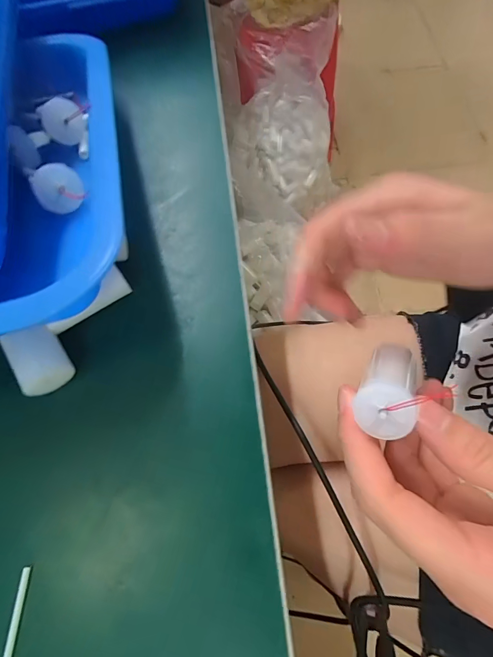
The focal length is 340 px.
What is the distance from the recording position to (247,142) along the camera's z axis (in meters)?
0.853

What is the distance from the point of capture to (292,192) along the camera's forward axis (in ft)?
2.854

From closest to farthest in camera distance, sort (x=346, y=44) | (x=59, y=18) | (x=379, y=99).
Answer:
(x=59, y=18) → (x=346, y=44) → (x=379, y=99)

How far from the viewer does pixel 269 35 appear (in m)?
0.755

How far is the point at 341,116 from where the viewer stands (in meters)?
1.497

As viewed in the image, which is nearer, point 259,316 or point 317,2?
point 259,316

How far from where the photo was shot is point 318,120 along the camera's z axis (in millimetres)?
788

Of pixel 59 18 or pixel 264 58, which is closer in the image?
pixel 59 18

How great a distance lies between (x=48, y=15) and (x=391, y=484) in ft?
1.106

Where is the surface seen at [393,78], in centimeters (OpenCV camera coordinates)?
(60.3, -102.5, 140.8)

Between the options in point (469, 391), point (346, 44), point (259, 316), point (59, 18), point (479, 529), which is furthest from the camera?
point (346, 44)

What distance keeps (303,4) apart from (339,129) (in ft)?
2.970

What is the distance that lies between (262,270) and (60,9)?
39.4 cm

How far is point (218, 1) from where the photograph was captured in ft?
2.478

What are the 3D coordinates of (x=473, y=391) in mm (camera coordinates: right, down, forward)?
(188, 52, 285)

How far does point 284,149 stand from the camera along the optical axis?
0.899 metres

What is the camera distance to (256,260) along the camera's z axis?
22.82 inches

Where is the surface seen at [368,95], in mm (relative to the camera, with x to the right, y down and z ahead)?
(516, -984, 1449)

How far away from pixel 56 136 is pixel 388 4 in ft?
5.768

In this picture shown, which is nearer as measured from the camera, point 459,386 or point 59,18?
point 59,18

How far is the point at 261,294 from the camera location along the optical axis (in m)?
0.569

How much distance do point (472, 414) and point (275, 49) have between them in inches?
33.86
